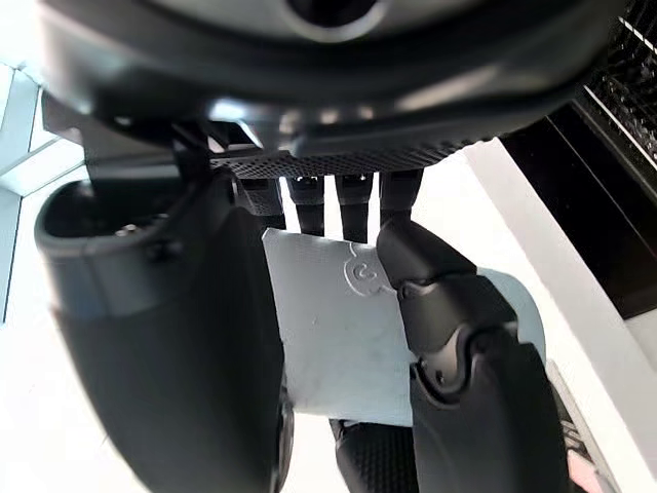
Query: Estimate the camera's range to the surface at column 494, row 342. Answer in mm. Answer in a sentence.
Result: The z-distance from the camera to the surface at column 494, row 342 is 73 mm.
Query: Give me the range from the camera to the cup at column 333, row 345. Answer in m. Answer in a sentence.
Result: The camera sees the cup at column 333, row 345 at a depth of 0.102 m.
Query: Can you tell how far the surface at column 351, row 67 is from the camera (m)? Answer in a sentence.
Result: The range from the camera to the surface at column 351, row 67 is 0.043 m.
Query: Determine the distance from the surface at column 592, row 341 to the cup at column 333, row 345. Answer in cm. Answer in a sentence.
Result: Going straight from the surface at column 592, row 341 to the cup at column 333, row 345 covers 26.2 cm.
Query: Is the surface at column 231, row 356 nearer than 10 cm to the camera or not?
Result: Yes.
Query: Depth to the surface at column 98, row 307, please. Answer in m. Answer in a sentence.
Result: The range from the camera to the surface at column 98, row 307 is 0.044 m.
